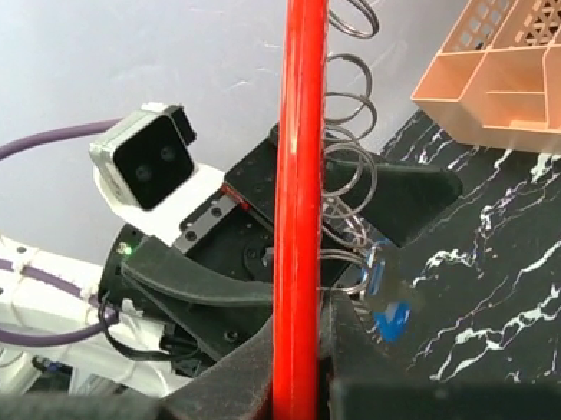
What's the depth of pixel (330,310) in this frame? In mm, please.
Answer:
The depth is 128 mm.
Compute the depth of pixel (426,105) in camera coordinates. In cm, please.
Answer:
Looks like 62.5 cm.
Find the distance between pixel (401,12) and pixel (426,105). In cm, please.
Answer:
Approximately 18.4 cm.
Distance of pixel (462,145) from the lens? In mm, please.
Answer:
665 mm.
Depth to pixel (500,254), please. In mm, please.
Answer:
Around 533 mm.
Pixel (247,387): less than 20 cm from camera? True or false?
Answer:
true
